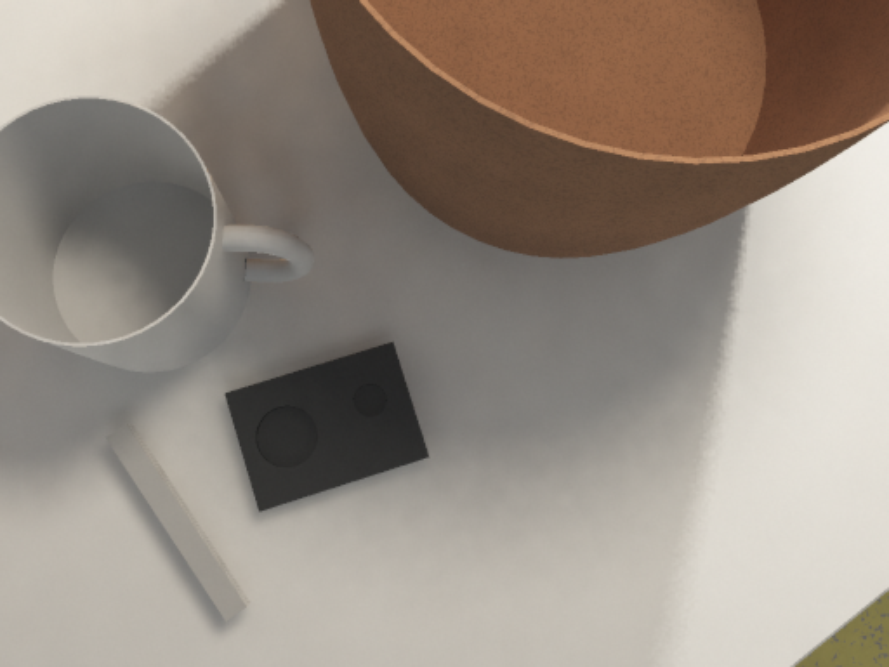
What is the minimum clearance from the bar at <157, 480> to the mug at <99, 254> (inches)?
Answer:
about 1 inch
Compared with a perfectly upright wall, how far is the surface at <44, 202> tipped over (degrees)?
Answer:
about 1 degree
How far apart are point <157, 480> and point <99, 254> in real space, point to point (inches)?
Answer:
about 4 inches
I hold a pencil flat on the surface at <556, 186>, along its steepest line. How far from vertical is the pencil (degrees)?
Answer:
about 1 degree
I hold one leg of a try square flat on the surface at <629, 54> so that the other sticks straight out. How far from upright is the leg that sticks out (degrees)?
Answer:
about 0 degrees
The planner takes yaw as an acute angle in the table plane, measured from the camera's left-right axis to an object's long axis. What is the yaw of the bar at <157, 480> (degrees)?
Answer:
about 55 degrees
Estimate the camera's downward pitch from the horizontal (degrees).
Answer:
about 81 degrees
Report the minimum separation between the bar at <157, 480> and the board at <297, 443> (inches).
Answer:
about 1 inch
